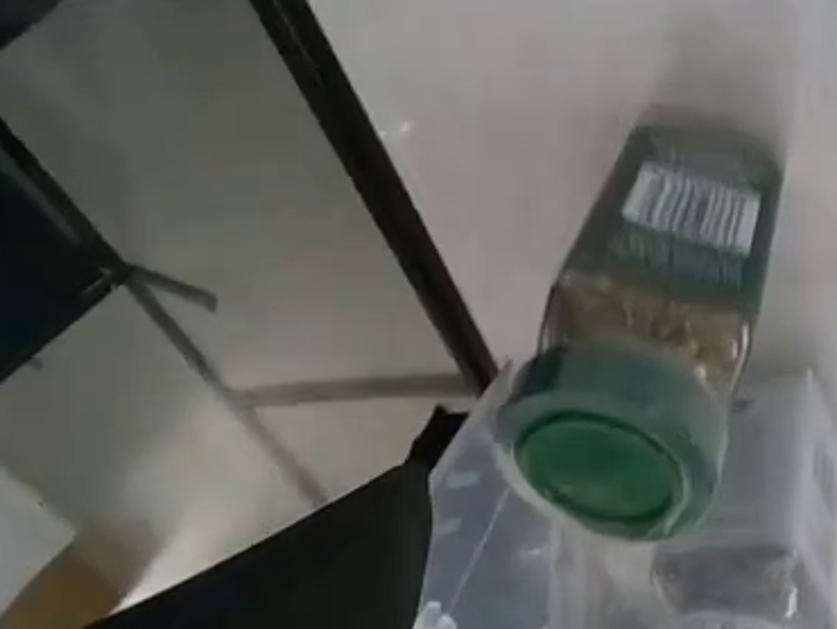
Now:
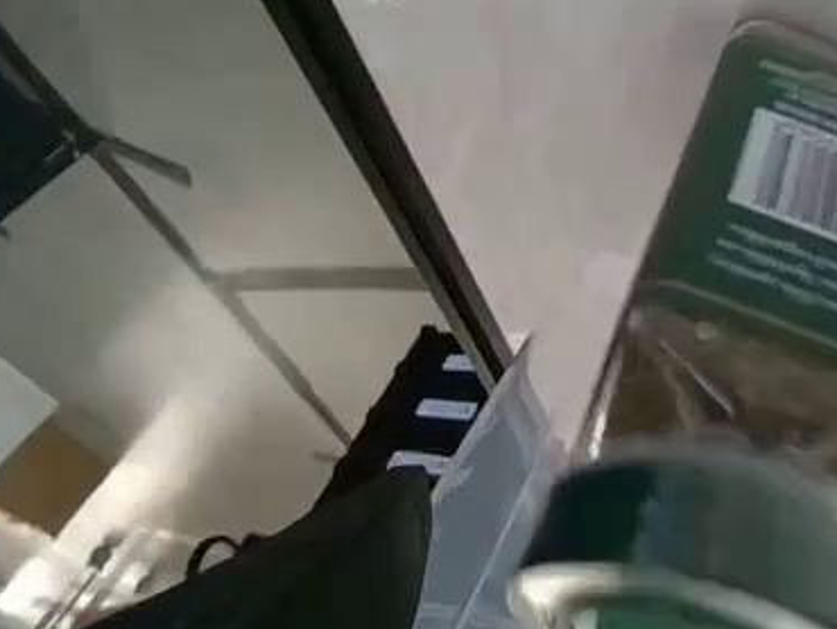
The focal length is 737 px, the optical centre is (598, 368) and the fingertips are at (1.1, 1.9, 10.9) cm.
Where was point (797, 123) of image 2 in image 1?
[669, 170]
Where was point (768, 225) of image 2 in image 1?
[644, 229]
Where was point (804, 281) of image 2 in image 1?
[664, 257]
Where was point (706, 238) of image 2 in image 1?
[607, 236]
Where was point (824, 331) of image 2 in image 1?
[675, 283]
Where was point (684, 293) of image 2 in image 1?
[592, 263]
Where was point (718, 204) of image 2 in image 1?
[615, 219]
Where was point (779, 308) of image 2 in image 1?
[648, 271]
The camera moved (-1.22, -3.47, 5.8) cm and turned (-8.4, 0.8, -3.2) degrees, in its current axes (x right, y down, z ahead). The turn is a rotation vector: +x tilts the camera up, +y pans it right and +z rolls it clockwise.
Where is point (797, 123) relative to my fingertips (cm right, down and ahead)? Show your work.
In image 1: (669, 170)
Lens distortion: small
Without the rotation = (669, 170) rotated by (8.4, -0.8, 3.2) degrees = (677, 53)
Shift in x = 677 − 797 = -120 px
Pixels from centre = 677 − 598 = 79 px
Depth = (focal length × move right − pixels from centre × move ahead) / shift = (737 × (-1.22) − 79 × 5.8) / (-120) = (-899.14 − 458.2) / (-120) = -1357.34 / (-120) = 11.3 cm
Right of the camera = (x − centre x) × depth / focal length = (797 − 598) × 11.3 / 737 = 3.1 cm
Down from the camera = (y − centre y) × depth / focal length = (123 − 368) × 11.3 / 737 = -3.8 cm
From the fingertips = (right, down, depth) − fingertips = (3.1, -3.8, 11.3) − (1.1, 1.9, 10.9) = (2.0, -5.7, 0.4) cm
If I closed now, would that point be between the fingertips? no
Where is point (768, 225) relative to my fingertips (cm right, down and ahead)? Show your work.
In image 1: (644, 229)
Lens distortion: small
Without the rotation = (644, 229) rotated by (8.4, -0.8, 3.2) degrees = (646, 116)
Shift in x = 646 − 768 = -122 px
Pixels from centre = 646 − 598 = 48 px
Depth = (focal length × move right − pixels from centre × move ahead) / shift = (737 × (-1.22) − 48 × 5.8) / (-122) = (-899.14 − 278.4) / (-122) = -1177.54 / (-122) = 9.7 cm
Right of the camera = (x − centre x) × depth / focal length = (768 − 598) × 9.7 / 737 = 2.2 cm
Down from the camera = (y − centre y) × depth / focal length = (225 − 368) × 9.7 / 737 = -1.9 cm
From the fingertips = (right, down, depth) − fingertips = (2.2, -1.9, 9.7) − (1.1, 1.9, 10.9) = (1.1, -3.8, -1.2) cm
If I closed now, would that point be between the fingertips? no
